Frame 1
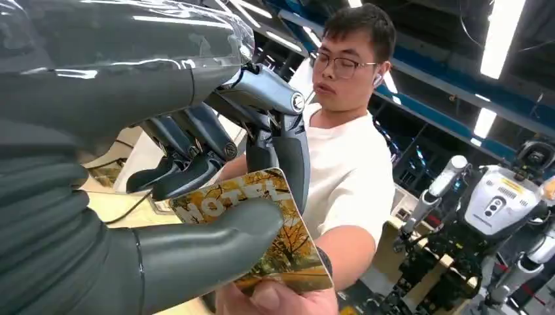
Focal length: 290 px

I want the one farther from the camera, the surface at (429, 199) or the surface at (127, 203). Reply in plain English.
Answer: The surface at (429, 199) lies farther out.
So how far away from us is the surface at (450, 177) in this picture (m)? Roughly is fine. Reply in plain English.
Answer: 1.8 meters.
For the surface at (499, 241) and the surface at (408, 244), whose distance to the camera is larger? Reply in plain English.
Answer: The surface at (408, 244), it's more distant.
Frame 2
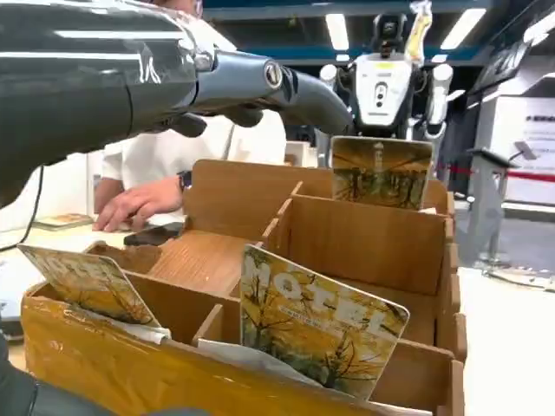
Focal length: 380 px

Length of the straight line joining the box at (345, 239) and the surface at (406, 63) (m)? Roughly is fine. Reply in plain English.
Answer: 1.9 meters
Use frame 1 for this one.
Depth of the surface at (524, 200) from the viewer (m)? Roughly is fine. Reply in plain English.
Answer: 1.5 meters or so.
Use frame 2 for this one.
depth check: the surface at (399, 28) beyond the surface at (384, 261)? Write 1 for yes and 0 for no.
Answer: 1
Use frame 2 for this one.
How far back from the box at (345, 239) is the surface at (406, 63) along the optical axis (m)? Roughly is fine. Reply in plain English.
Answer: 1.7 meters more distance.
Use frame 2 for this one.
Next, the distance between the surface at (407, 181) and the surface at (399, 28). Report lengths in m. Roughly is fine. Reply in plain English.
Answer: 2.1 meters
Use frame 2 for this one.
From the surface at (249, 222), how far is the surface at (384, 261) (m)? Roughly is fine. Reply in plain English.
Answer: I'd say 0.1 meters.
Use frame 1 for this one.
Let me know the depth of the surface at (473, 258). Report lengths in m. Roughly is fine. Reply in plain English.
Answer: Depth: 1.6 meters.
